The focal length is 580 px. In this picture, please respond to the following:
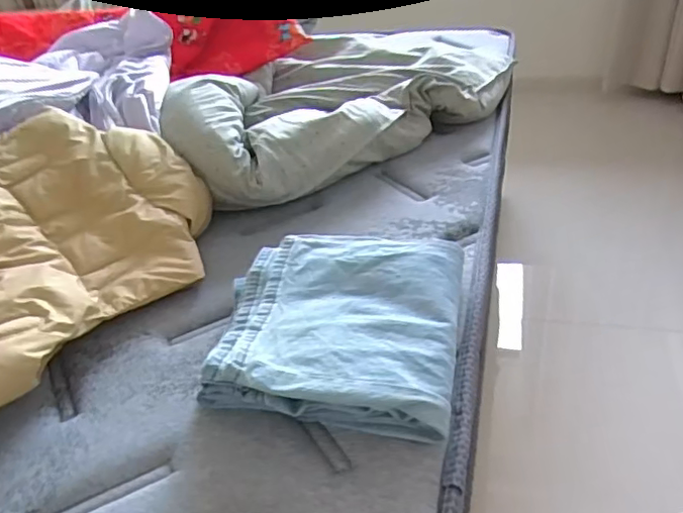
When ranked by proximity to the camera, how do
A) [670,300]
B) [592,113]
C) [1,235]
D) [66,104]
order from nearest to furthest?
[1,235]
[66,104]
[670,300]
[592,113]

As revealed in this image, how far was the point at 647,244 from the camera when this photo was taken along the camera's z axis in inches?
86.34

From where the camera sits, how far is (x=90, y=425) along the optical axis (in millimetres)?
591

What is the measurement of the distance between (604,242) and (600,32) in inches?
33.03

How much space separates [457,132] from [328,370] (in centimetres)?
63.8

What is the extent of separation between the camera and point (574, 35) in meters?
2.193

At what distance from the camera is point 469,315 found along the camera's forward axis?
2.176 ft

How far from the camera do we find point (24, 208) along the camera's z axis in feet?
2.484

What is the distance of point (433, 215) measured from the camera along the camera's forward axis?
2.719ft

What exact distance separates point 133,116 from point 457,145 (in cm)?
53.6

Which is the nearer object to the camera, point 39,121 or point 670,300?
point 39,121

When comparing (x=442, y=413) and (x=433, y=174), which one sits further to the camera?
(x=433, y=174)

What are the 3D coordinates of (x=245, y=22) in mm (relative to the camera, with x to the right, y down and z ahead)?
(-194, -471, 1171)

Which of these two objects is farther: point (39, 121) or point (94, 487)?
point (39, 121)

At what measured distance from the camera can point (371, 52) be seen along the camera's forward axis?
1.251 m

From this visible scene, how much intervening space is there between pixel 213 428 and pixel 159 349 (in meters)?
0.151

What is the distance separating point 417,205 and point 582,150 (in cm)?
190.2

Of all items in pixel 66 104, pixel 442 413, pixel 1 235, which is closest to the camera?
pixel 442 413

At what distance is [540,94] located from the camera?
244.2cm

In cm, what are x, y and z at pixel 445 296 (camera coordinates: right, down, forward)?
(11.2, 4.3, 62.7)

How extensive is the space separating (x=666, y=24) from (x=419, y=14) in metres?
0.899

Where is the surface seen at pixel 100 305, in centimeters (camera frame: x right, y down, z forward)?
(-28.1, 5.7, 67.8)

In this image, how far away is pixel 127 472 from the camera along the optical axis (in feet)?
1.790
